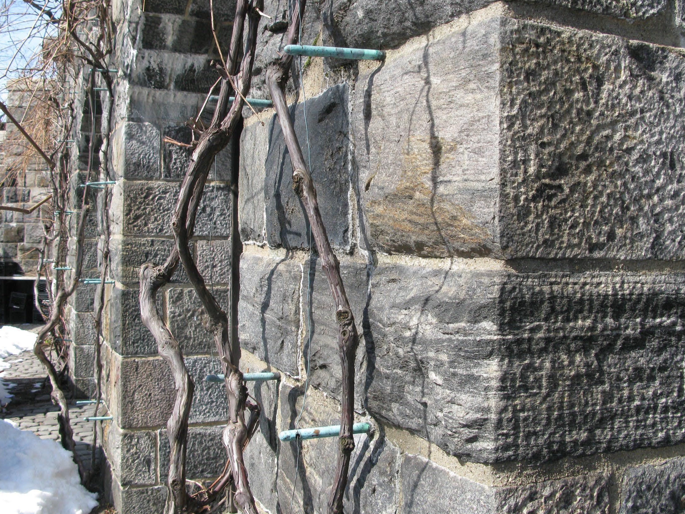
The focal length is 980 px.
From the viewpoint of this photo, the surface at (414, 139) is 1.4 m away.
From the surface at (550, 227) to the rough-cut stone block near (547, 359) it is 0.2 m.
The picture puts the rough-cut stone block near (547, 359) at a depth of 1.3 m.
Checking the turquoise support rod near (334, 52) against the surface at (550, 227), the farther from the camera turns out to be the turquoise support rod near (334, 52).
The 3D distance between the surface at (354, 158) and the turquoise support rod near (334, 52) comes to 0.2 m.
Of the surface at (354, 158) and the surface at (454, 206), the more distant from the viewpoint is the surface at (354, 158).
